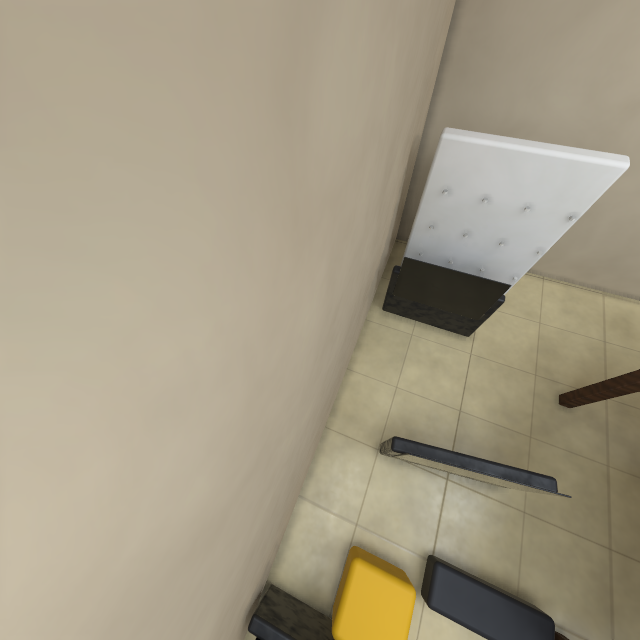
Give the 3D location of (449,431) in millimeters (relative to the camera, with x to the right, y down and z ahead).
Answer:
(683, 588, 1491)

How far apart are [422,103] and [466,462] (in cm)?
137.0

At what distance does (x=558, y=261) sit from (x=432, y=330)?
88.7 centimetres

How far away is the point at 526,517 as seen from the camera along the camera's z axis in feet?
4.285

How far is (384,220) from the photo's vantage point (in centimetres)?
111.7

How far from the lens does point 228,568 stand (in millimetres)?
556

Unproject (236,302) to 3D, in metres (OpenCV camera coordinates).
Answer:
(-0.079, -0.016, 0.266)

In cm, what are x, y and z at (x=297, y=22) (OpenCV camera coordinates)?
(-1.7, -23.0, 21.9)

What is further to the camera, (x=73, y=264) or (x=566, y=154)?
(x=566, y=154)

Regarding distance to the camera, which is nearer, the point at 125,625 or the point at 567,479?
the point at 125,625

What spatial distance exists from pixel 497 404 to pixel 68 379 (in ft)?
5.982

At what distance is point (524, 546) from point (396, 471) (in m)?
0.604

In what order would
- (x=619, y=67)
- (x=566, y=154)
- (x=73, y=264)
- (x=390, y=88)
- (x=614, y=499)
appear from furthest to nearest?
(x=614, y=499) → (x=619, y=67) → (x=566, y=154) → (x=390, y=88) → (x=73, y=264)

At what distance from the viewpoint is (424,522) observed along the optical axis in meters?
1.321

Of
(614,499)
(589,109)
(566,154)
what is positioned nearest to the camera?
(566,154)

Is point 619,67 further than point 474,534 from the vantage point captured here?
No

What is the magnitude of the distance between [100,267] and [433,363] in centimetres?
173.2

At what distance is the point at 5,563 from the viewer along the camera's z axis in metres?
0.140

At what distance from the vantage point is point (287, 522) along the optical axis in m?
1.307

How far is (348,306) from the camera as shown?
94.5 centimetres

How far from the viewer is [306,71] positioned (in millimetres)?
253

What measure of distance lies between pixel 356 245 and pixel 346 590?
1261 millimetres

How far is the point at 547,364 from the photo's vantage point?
5.310 ft
